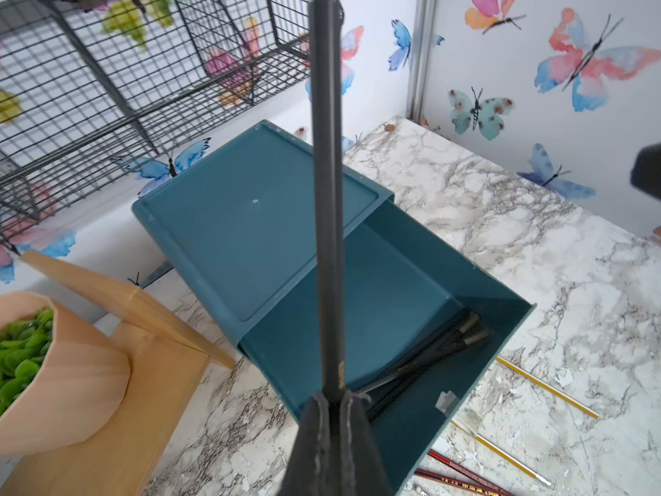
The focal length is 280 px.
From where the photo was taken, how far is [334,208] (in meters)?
0.069

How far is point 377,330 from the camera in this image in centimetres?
26.5

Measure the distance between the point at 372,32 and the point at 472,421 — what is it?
24.72 inches

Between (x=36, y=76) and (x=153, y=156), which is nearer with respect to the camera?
(x=36, y=76)

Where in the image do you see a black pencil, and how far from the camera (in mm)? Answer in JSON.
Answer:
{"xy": [433, 354], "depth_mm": 248}

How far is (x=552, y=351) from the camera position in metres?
0.380

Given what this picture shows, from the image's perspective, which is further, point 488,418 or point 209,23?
point 209,23

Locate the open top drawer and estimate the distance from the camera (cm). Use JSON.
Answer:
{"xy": [380, 291], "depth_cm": 28.3}

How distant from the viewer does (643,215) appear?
486 millimetres

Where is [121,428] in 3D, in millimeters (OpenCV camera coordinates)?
(-237, 191, 311)

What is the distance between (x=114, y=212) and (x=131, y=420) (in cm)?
27.5

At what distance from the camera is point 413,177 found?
58.7cm

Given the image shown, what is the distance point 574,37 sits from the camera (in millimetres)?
434

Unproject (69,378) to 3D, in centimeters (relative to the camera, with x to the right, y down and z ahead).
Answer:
(-23.7, 11.1, 24.9)

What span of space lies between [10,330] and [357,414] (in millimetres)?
360

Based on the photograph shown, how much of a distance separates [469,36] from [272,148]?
49.6 centimetres

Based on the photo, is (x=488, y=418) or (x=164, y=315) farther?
(x=488, y=418)

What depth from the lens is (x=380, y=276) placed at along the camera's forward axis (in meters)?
0.290

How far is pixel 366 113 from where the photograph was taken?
2.141 ft
